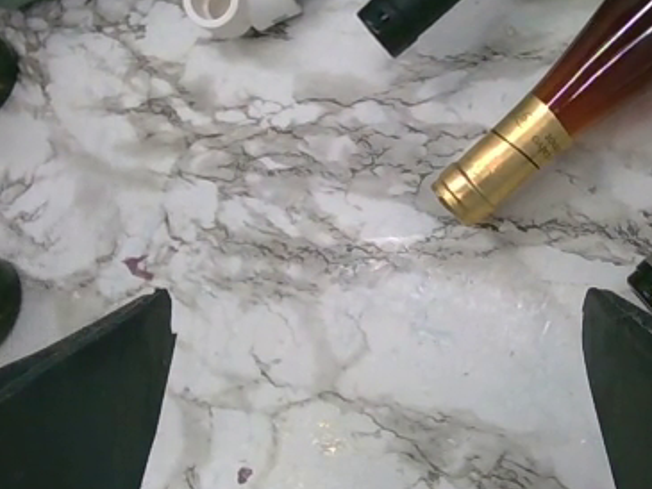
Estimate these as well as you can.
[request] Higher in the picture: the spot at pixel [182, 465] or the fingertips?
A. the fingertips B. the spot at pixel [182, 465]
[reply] A. the fingertips
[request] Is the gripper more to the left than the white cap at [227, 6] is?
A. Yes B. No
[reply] B. No
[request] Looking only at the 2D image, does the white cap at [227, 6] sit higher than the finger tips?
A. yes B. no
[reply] A. yes
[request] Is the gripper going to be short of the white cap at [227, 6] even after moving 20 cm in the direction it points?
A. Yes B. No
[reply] A. Yes
